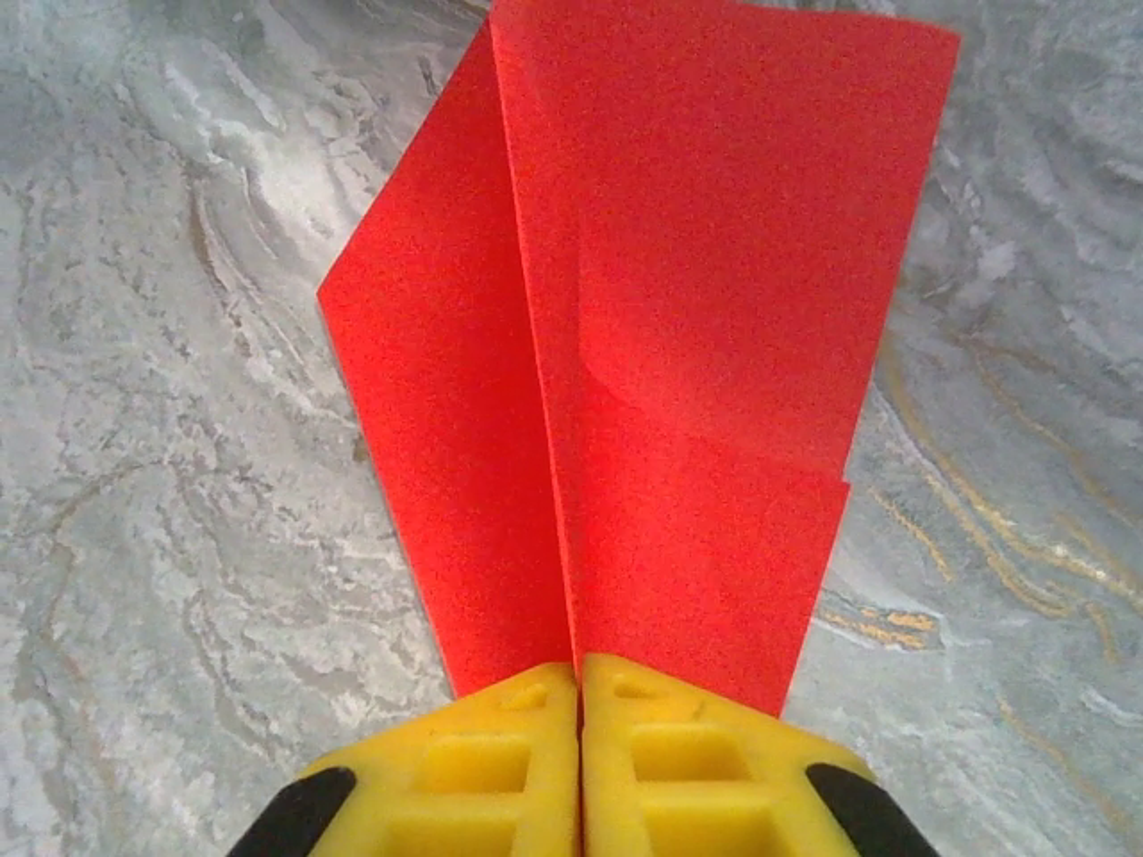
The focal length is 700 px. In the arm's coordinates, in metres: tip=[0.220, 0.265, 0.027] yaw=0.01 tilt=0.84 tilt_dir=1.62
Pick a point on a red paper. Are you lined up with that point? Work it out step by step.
Red paper: at (604, 304)
Where the gripper would land if lowered vertically: (585, 696)
Offset right in the picture ≈ 0.006 m
Offset up in the picture ≈ 0.065 m
Picture right, in the arm's axes = (cos(yaw), sin(yaw)) = (cos(0.01), sin(0.01)) = (1.000, 0.010)
Picture up, in the arm's axes = (-sin(yaw), cos(yaw)) = (-0.010, 1.000)
Move = offset right × picture right + offset up × picture up = 0.006 × (1.000, 0.010) + 0.065 × (-0.010, 1.000) = (0.005, 0.065) m
Target = tip + move = (0.220, 0.265) + (0.005, 0.065) = (0.225, 0.330) m
Length of the move = √(0.005² + 0.065²) = 0.065 m
Lined up (within 0.02 m)? 0.065 ≥ 0.02, so no
